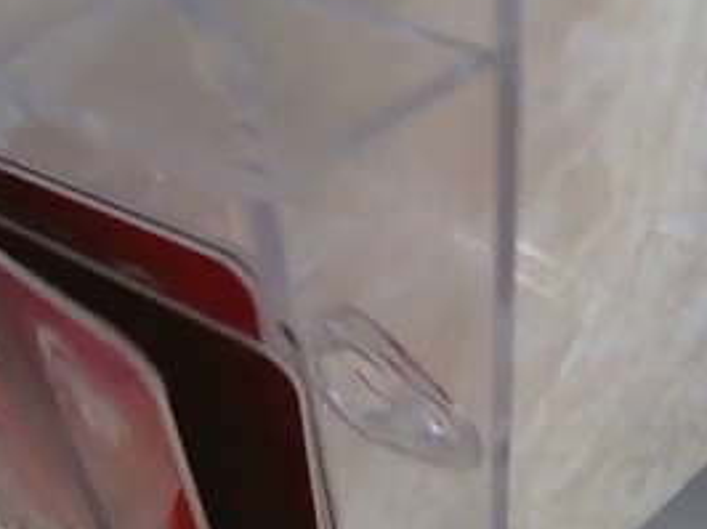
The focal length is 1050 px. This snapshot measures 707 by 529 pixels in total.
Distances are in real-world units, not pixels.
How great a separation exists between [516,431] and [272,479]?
291 millimetres

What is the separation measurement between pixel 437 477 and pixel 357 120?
0.154 metres

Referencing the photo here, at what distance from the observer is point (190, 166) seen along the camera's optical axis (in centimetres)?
19.4

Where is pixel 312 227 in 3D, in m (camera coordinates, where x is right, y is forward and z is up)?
(-0.010, 0.232, 0.008)

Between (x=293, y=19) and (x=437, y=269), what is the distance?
100mm

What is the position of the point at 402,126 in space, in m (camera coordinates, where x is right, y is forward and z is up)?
(0.010, 0.237, 0.031)

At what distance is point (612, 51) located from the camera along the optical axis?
0.938ft

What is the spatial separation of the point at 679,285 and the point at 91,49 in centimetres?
29.1

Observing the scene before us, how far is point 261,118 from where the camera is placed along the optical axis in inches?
8.00

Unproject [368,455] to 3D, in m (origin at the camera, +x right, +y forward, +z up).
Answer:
(0.003, 0.302, -0.054)

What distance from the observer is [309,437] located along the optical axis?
8.0cm

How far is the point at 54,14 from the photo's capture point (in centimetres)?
15.8

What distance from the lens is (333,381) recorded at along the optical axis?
0.269 m

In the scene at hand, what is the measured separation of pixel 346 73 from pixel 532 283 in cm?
12.7

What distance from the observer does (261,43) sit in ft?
0.635

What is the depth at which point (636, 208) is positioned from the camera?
345mm

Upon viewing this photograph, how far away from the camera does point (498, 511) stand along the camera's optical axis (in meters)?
0.391
